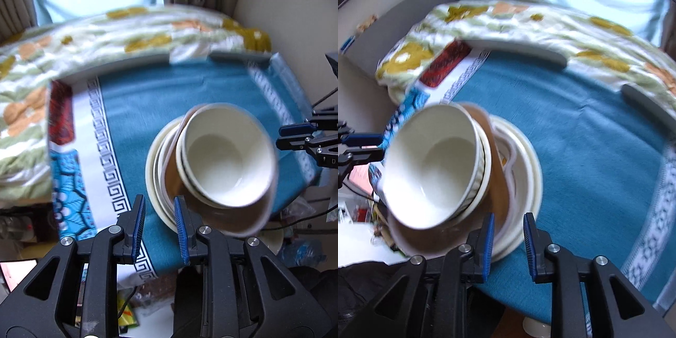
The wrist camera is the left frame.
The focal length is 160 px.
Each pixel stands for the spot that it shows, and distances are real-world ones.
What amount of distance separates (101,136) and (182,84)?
193 mm

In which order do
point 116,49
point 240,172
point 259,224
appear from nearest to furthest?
point 259,224 < point 240,172 < point 116,49

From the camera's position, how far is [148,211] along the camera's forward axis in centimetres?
23.5

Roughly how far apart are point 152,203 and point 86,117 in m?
0.192

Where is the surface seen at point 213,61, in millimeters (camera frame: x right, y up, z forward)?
(118, 269, 328)

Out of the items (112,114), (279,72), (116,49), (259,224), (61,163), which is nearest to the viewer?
(259,224)

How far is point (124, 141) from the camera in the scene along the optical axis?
0.254 metres

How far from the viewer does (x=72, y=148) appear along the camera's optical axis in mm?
236

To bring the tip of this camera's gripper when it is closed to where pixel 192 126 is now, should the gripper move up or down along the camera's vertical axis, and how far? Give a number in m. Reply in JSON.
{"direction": "up", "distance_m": 0.073}

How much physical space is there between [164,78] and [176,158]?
0.224m

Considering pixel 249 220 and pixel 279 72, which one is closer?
pixel 249 220

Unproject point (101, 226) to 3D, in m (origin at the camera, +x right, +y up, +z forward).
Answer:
(-0.100, -0.089, 0.215)

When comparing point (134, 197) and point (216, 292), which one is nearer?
point (216, 292)

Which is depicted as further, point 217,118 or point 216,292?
point 217,118

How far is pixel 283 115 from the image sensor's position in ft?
1.090

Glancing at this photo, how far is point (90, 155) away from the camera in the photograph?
23.9cm

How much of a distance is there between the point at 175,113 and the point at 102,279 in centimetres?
27.5

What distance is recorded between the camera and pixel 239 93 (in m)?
0.319

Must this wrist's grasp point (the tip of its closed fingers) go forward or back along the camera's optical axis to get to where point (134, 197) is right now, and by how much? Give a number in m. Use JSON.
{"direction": "forward", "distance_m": 0.102}

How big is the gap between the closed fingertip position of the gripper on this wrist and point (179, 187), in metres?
0.043

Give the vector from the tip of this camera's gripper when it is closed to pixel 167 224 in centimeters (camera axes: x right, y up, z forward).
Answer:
(0.6, -4.5, 6.9)

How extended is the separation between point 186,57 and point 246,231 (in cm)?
65.8

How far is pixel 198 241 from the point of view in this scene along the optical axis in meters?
0.076

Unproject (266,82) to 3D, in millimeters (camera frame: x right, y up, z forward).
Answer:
(287, 243, 353)

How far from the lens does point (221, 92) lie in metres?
0.309

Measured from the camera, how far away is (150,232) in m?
0.226
